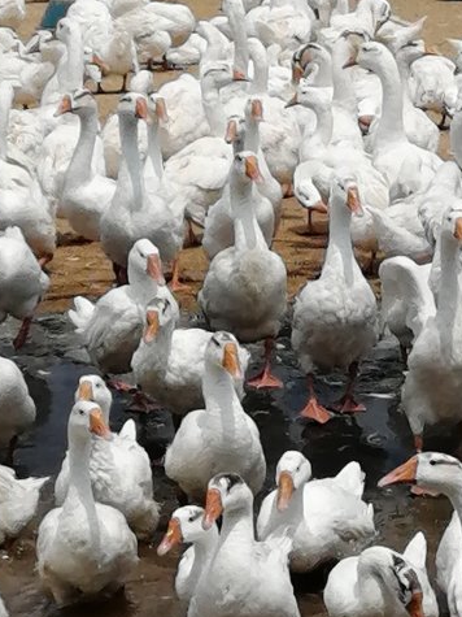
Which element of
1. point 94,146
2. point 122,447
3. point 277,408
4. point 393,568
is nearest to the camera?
point 393,568

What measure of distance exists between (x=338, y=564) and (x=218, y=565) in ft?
1.94

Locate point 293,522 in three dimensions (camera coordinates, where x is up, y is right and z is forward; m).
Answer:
(-0.80, 0.23, 8.36)

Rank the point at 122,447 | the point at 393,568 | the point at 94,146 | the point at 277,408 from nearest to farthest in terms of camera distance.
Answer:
the point at 393,568, the point at 122,447, the point at 277,408, the point at 94,146

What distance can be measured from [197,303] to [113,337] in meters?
1.67

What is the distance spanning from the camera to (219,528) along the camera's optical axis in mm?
8455

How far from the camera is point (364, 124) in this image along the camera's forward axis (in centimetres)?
1361

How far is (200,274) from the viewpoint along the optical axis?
12624 millimetres

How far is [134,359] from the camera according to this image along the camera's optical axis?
9828 millimetres

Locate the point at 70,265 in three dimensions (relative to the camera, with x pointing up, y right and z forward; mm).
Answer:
(246, -922, 12978)

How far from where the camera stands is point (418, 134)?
533 inches

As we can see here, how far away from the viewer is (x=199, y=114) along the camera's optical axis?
45.9 ft

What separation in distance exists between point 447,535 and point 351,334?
1.88 metres

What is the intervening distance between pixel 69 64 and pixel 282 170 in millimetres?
2295

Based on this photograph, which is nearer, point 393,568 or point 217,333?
point 393,568

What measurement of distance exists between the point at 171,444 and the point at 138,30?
8.85 m

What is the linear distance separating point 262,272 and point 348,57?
5.90 m

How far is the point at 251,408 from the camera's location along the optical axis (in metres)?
10.5

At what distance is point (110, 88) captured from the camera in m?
17.5

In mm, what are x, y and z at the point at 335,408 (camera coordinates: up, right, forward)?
(-461, 482, 10381)

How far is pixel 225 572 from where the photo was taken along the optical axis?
7.68m

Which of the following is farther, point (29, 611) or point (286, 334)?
point (286, 334)

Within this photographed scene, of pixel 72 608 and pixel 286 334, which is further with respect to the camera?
pixel 286 334
